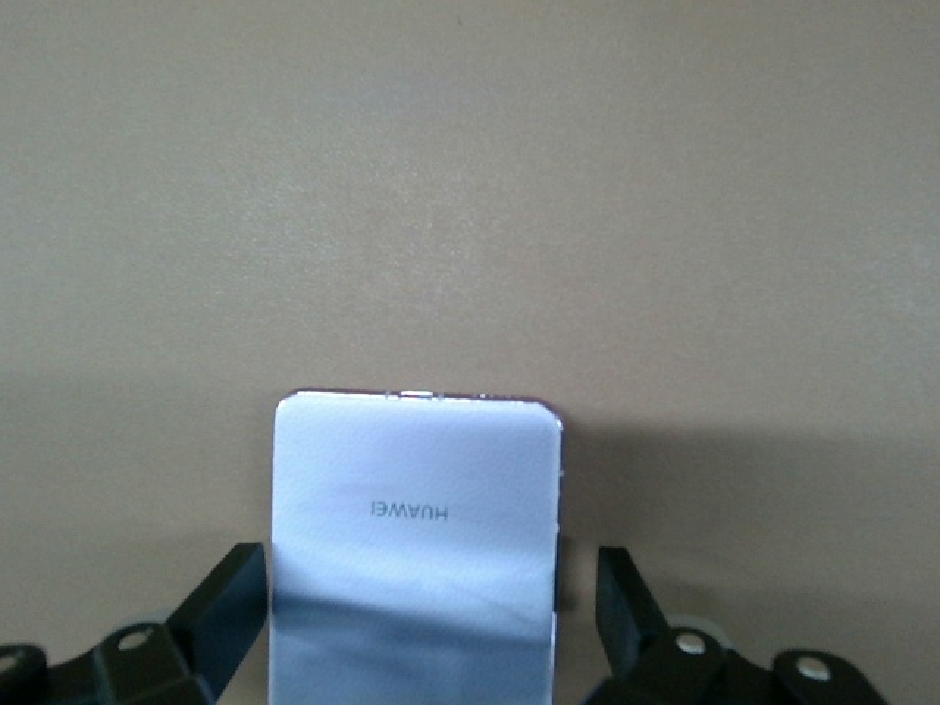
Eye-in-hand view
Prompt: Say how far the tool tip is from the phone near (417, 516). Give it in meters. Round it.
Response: About 0.03 meters from the phone near (417, 516).

